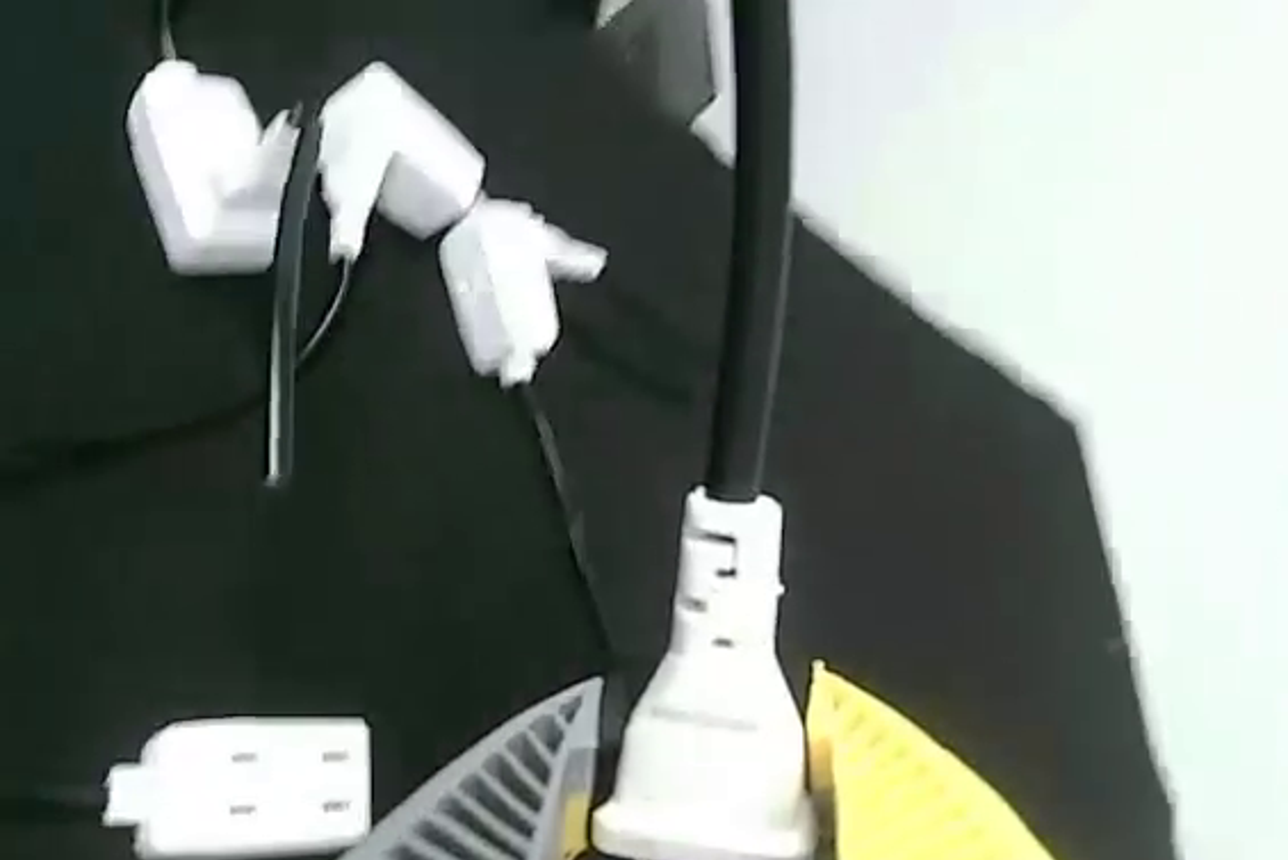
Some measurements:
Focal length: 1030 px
the socket width estimate (centimetres): 3
nearer to lens (the socket / the white plug): white plug
the white plug at x=703, y=765 ↔ the socket at x=242, y=790 distance (centimetres): 18
